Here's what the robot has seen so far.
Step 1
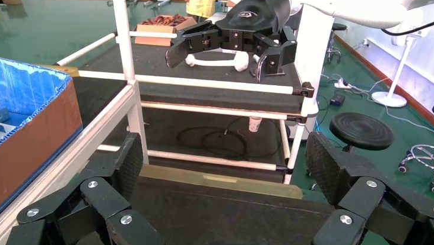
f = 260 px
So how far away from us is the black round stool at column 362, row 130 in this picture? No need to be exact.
Roughly 1.4 m
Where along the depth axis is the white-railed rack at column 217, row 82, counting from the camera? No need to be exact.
Roughly 1.0 m
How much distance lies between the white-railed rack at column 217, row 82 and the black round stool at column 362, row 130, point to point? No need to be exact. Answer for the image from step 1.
Roughly 0.9 m
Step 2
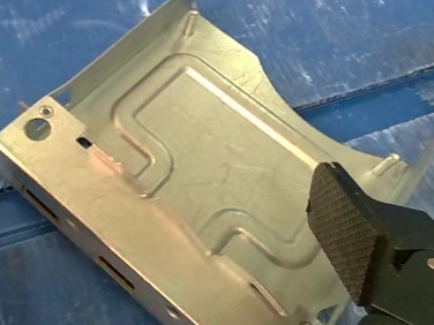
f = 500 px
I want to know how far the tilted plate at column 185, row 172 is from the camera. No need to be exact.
Roughly 0.2 m
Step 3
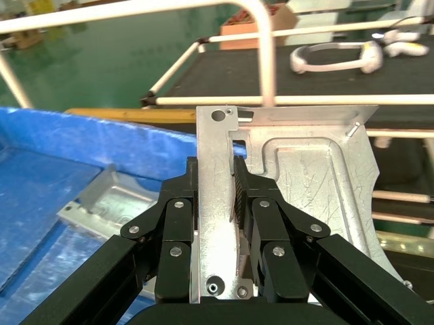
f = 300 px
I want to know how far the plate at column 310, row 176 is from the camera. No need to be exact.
Roughly 0.2 m
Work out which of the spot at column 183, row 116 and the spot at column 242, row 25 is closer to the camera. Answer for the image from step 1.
The spot at column 242, row 25
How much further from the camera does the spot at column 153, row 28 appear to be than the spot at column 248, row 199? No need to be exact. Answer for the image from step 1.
Roughly 1.1 m
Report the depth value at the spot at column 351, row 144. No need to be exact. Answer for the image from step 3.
Roughly 0.2 m
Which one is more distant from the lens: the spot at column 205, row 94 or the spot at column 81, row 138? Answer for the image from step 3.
The spot at column 205, row 94
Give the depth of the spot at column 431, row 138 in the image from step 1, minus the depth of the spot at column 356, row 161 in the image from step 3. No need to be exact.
1.9 m
